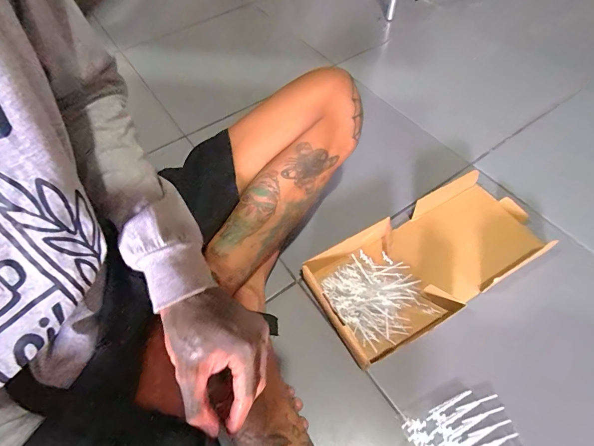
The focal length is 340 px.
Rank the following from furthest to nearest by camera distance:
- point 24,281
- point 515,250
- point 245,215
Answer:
point 515,250 > point 245,215 > point 24,281

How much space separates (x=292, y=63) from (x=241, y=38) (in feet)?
0.960

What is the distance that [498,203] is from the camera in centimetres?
56.5

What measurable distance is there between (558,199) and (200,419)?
1.149 meters

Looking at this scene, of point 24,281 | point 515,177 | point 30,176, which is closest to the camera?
point 30,176

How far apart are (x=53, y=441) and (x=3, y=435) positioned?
1.49 inches

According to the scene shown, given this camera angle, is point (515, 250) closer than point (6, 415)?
No

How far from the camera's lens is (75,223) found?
0.858ft

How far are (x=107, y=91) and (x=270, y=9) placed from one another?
1.514m

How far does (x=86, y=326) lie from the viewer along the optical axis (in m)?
0.325

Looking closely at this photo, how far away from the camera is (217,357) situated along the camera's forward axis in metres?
0.297

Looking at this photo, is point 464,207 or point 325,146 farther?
point 464,207

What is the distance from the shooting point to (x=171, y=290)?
30.4 cm

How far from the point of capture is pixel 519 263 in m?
0.490

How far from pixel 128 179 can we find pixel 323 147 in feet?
0.812

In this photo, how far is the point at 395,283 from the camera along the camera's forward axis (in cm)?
51.0

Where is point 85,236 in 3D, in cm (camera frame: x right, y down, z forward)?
(-17.1, 1.1, 27.2)

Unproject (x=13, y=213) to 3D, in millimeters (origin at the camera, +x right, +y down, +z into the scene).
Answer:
(-195, -6, 232)

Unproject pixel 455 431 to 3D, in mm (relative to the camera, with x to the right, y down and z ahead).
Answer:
(191, 250, 406)

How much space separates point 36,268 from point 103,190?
104 millimetres

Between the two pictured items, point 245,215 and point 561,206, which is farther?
point 561,206

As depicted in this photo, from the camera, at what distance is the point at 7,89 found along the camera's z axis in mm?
204

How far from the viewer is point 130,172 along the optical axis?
346 mm
